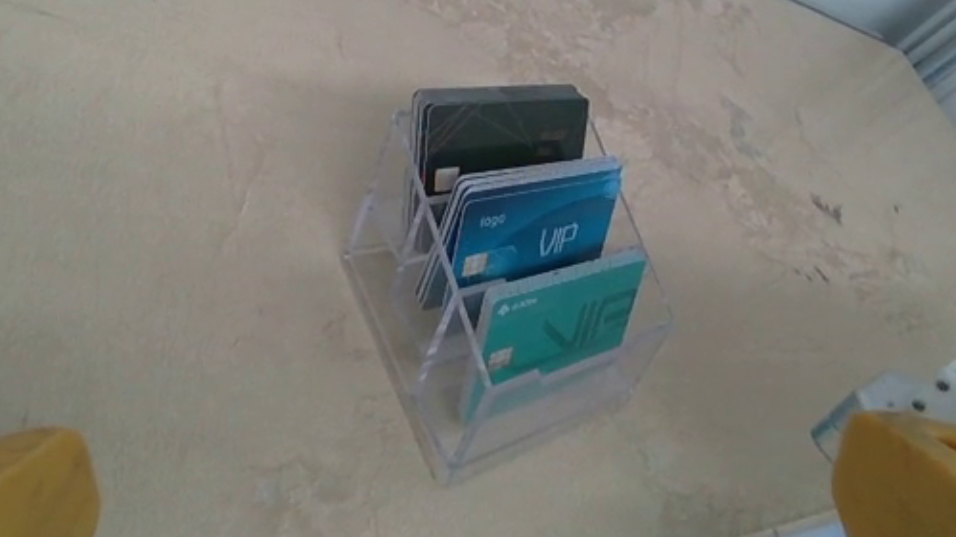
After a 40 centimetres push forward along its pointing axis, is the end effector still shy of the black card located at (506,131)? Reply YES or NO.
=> NO.
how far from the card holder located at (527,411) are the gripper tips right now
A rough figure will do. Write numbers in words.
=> Nineteen centimetres.
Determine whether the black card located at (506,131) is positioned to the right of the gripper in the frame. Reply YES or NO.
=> YES.
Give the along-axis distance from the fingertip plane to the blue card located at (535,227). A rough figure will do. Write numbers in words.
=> Eighteen centimetres.
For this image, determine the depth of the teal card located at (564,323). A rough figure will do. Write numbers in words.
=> Twenty-eight centimetres.
